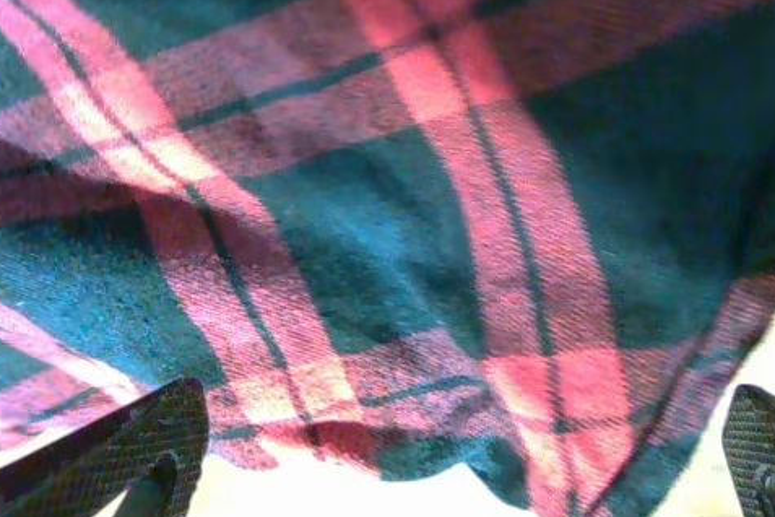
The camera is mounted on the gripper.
**Quick one: is the plaid cloth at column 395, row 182 leftward of the tool tip? (yes/no)**
yes

**Ignoring left-right and up-down, how far ahead of the fingers along the approach axis is the plaid cloth?**
Roughly 0.035 m ahead of the tips.

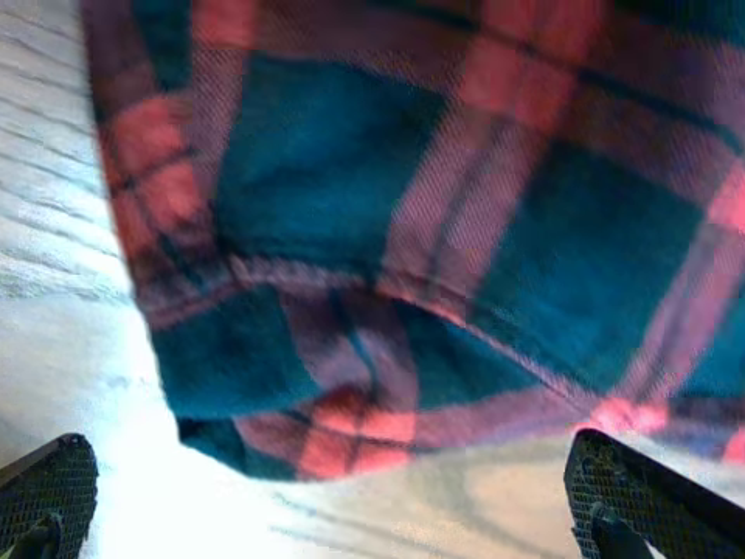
**Quick one: is the plaid cloth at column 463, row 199 leftward of the tool tip? (yes/no)**
no

**Ignoring left-right and up-down, how far ahead of the fingers along the approach axis is the plaid cloth?**
Roughly 0.051 m ahead of the tips.

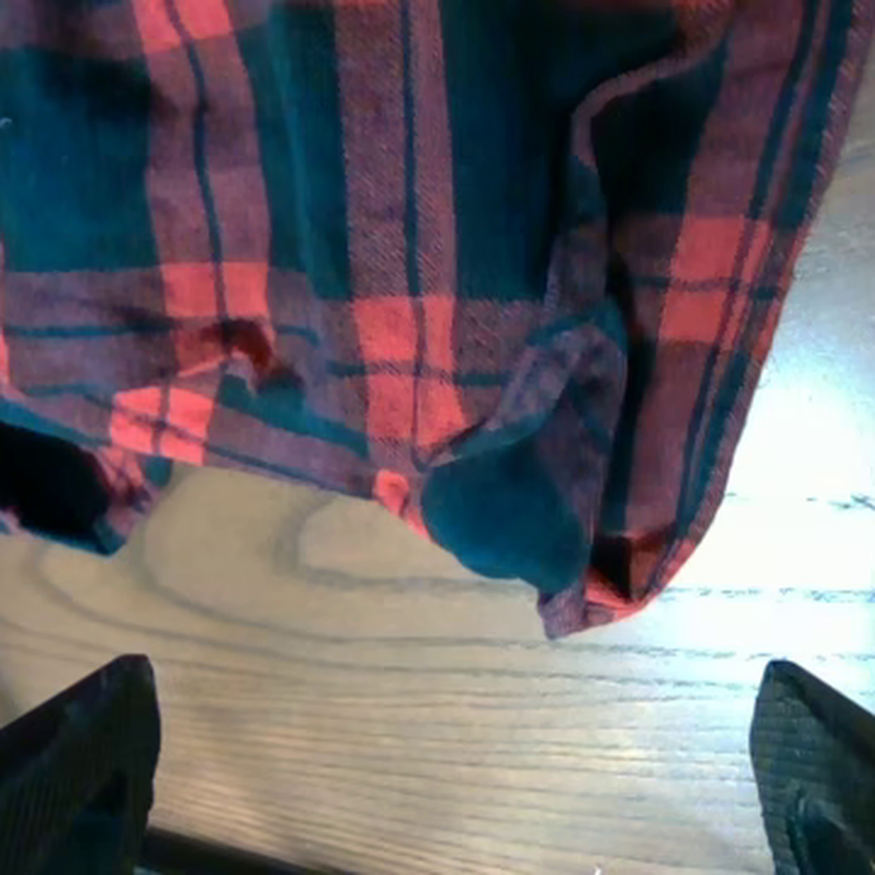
**Quick one: is the plaid cloth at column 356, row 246 leftward of the tool tip? (yes/no)**
yes

**Ignoring left-right and up-down, how far ahead of the fingers along the approach axis is the plaid cloth?**
Roughly 0.079 m ahead of the tips.

